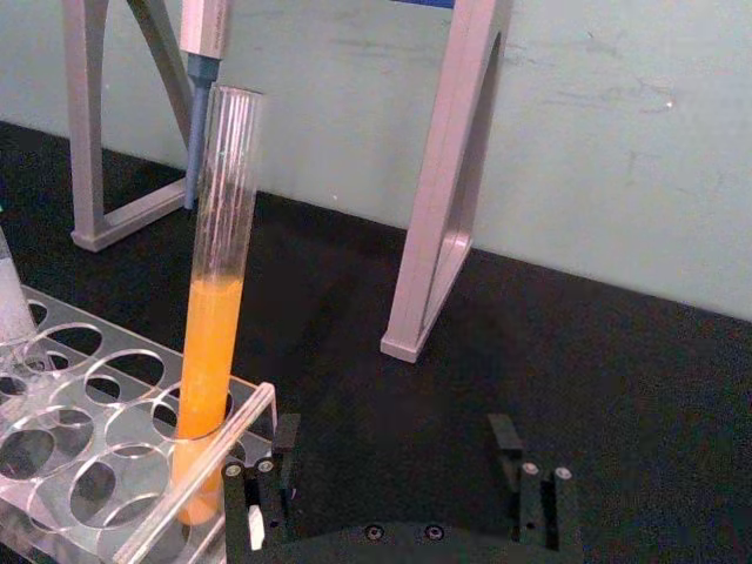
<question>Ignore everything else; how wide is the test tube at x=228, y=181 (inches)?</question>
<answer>0.7 inches</answer>
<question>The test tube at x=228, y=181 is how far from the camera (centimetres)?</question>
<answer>13.8 centimetres</answer>
